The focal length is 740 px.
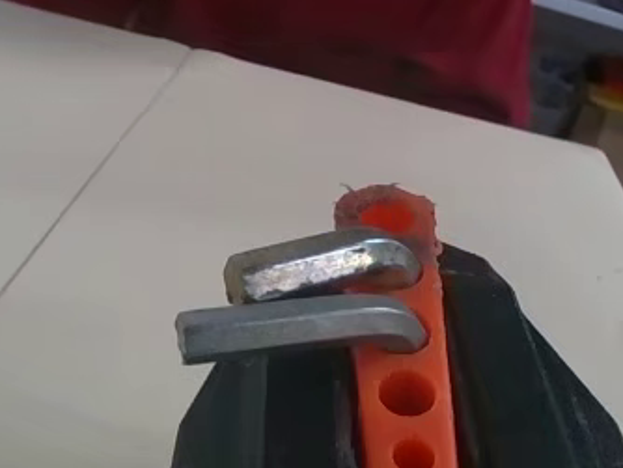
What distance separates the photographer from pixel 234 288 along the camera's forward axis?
0.224 feet

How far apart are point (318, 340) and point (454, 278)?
0.072ft

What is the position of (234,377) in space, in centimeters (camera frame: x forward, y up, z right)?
(7.0, -1.4, -0.7)

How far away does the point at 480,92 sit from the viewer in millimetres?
714

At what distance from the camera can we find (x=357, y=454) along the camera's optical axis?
6.5cm

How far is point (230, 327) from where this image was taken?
0.207 feet

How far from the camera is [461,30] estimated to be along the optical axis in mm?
703

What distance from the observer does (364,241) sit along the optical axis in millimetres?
70

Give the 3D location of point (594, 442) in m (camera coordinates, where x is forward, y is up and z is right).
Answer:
(0.064, -0.018, 0.024)

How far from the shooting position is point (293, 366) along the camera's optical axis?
0.07 meters

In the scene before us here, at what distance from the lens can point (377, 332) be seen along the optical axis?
0.07 meters

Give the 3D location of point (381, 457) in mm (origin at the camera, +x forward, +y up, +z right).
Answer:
(63, -19, 6)

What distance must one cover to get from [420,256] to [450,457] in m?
0.02

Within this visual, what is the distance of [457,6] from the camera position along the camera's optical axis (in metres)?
0.69

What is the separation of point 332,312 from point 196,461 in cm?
1.8
